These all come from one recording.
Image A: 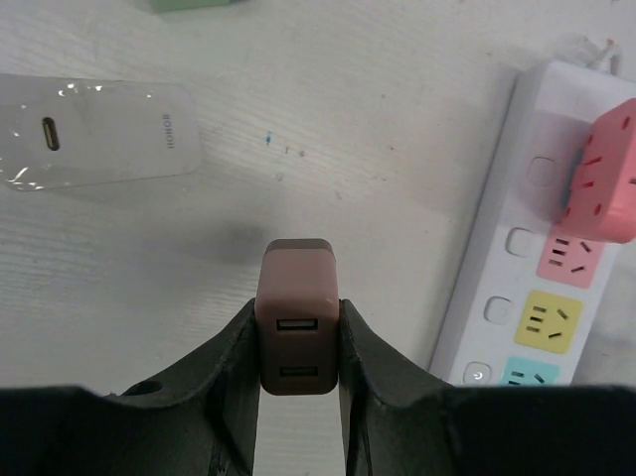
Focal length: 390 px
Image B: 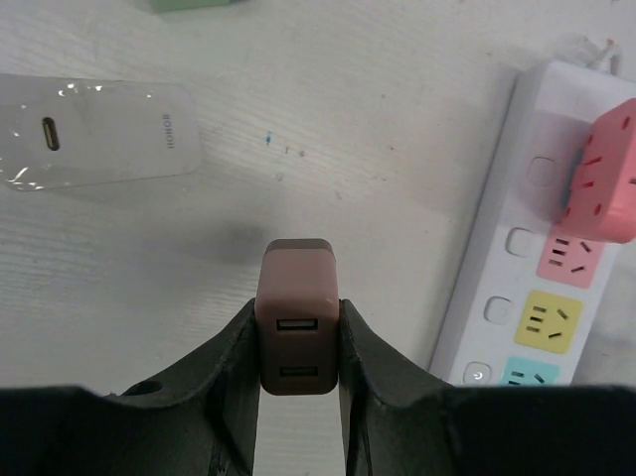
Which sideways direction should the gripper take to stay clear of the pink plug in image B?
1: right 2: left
2

